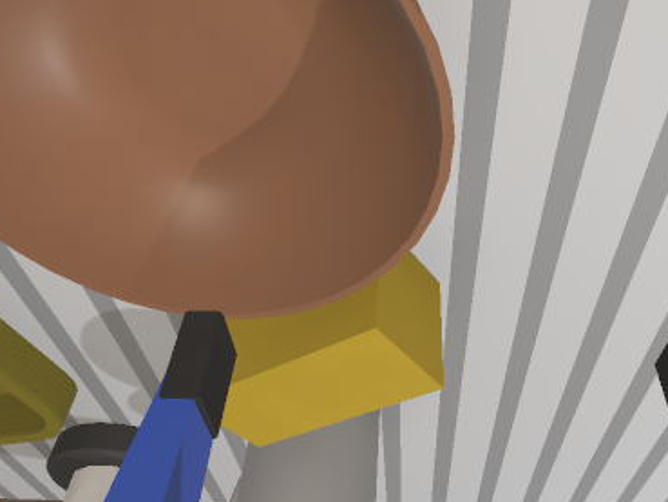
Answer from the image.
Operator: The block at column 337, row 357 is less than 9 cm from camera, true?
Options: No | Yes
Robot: No
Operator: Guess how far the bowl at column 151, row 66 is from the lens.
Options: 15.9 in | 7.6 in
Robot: 7.6 in
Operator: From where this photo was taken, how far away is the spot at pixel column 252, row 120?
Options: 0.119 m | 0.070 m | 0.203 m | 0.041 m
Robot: 0.203 m
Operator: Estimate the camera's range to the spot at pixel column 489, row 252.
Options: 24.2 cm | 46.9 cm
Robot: 24.2 cm
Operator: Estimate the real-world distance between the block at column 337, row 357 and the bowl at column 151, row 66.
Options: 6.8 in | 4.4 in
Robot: 4.4 in
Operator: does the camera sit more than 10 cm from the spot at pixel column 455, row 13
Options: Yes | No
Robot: Yes
